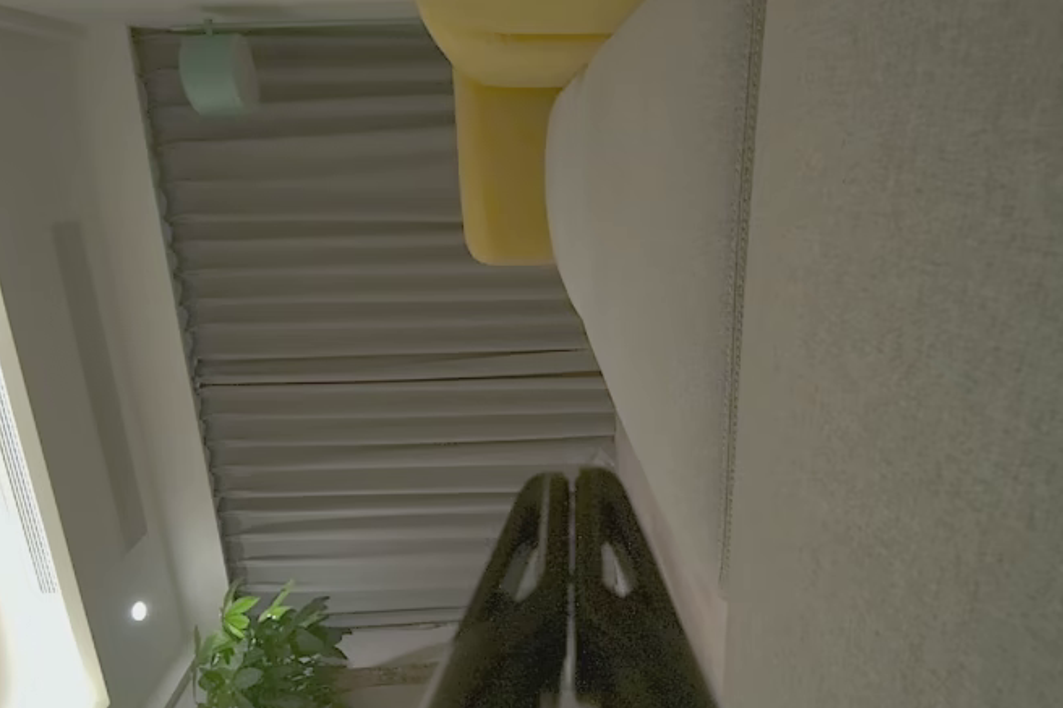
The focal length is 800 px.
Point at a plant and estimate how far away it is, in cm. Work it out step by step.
Pixel: (271, 658)
Edges: (197, 691), (336, 683)
Size in pixels = √((336 − 197)² + (691 − 683)²) = 139 px
Real size ≈ 58.6 cm
Distance = focal length × real size ÷ size in pixels = 800 × 58.6 ÷ 139 = 337.3 cm
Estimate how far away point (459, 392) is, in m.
4.008
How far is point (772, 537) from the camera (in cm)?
34.4
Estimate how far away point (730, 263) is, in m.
0.578
